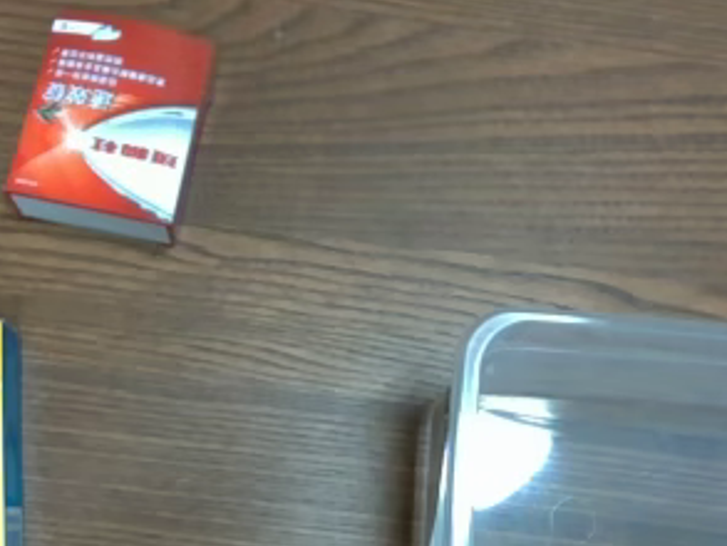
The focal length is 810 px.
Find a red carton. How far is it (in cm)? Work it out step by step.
Location: (100, 167)
Endpoints: (86, 226), (137, 21)
Apparent size = sqrt((137 - 86)**2 + (226 - 21)**2) = 211 px
True size ~ 9.1 cm
Depth = focal length * true size / apparent size = 810 * 9.1 / 211 = 34.9 cm
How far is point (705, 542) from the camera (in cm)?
35.8
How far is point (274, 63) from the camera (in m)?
0.39
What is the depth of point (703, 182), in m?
0.40
